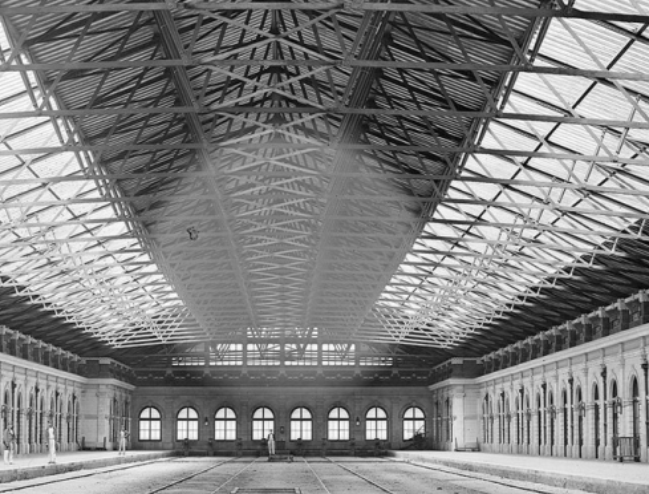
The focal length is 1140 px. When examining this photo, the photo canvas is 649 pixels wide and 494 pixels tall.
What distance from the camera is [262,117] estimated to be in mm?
36510

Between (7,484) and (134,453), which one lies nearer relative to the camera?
(7,484)

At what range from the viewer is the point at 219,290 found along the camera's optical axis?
205 feet

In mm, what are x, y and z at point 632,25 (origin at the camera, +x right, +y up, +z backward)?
(6289, 4515, -23327)

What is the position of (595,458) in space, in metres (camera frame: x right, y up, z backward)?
(12.77, -9.98, -54.09)

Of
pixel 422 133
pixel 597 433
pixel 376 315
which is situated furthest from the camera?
pixel 376 315

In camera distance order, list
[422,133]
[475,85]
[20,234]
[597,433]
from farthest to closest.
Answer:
[597,433]
[20,234]
[422,133]
[475,85]

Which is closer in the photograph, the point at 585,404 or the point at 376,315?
the point at 585,404

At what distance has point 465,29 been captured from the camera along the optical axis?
25603 mm

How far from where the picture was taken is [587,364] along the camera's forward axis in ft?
185

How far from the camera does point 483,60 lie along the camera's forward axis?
27059 mm

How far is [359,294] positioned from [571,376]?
470 inches

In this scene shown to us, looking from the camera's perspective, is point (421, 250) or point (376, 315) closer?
point (421, 250)

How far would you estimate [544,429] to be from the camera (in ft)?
214

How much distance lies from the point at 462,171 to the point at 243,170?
716 cm

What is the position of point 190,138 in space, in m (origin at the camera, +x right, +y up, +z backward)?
(-4.18, 3.38, -35.41)

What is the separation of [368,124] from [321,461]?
139 feet

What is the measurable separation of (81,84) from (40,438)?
46029 millimetres

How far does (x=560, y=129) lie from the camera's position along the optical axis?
1189 inches

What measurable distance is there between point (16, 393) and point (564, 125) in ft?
143

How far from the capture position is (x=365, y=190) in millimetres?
42048

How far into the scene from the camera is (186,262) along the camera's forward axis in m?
46.3

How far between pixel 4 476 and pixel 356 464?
30.8 meters
